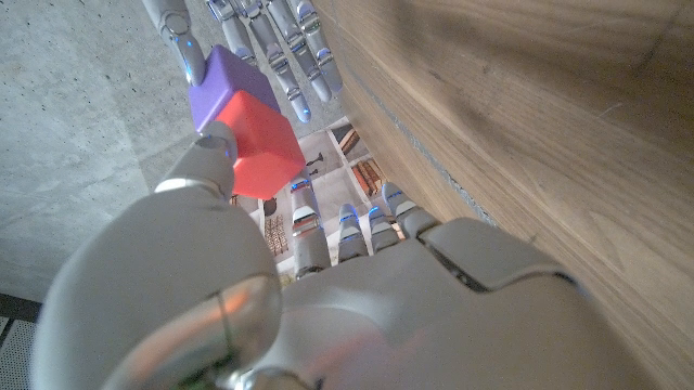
Who is nearer to the camera, the spot at pixel [565, 215] or the spot at pixel [229, 83]?
Answer:
the spot at pixel [229, 83]
Distance, the spot at pixel [578, 88] to the spot at pixel [335, 126]? (Unit: cm)
Answer:
83.1 cm
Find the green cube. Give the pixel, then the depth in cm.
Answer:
This image doesn't seem to have a green cube in it.
